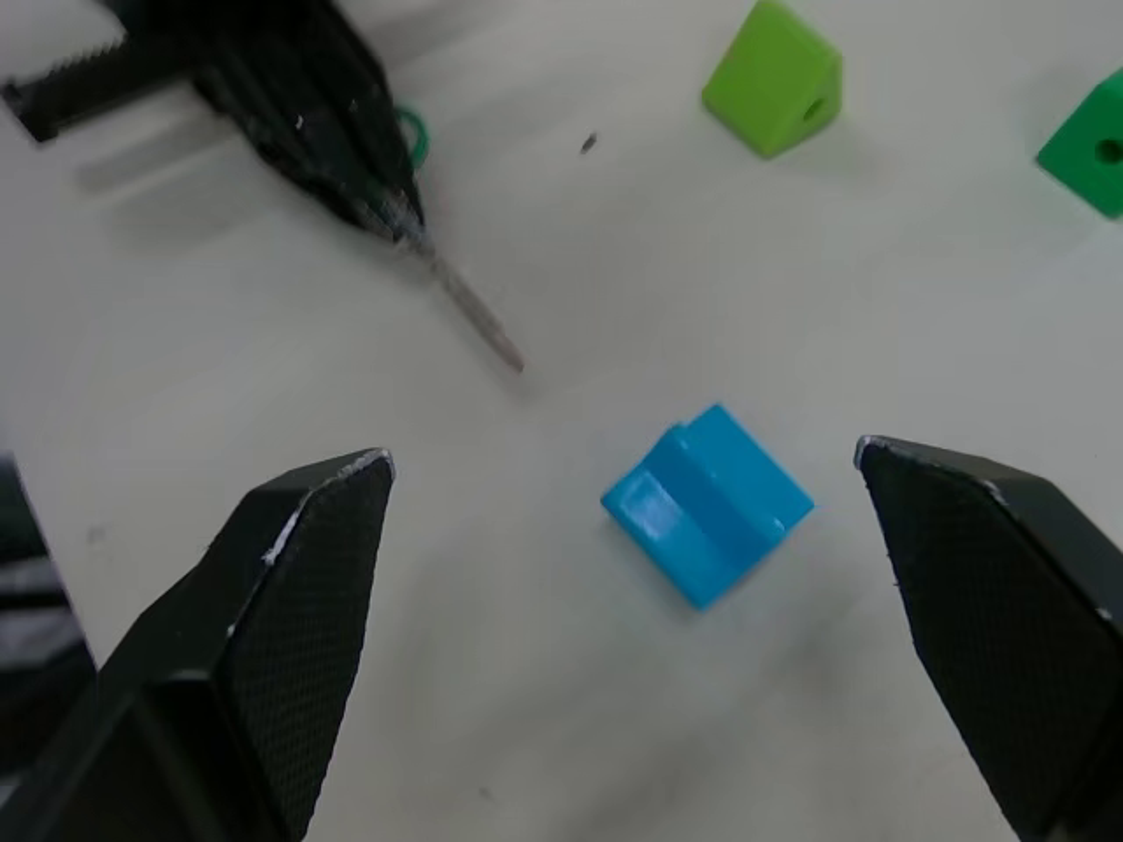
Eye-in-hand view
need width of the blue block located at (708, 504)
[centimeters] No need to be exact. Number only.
3
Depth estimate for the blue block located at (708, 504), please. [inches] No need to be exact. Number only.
5
